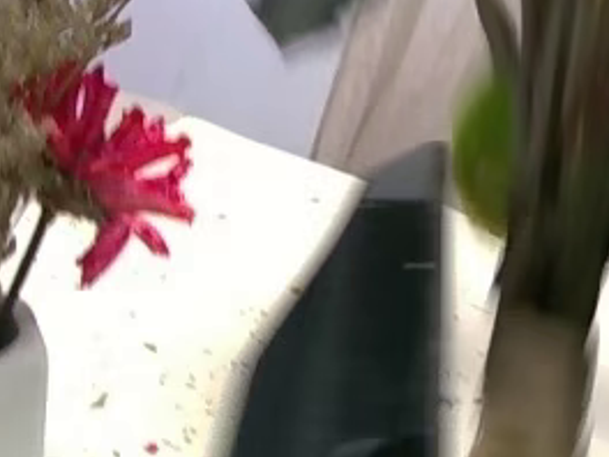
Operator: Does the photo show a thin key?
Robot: No
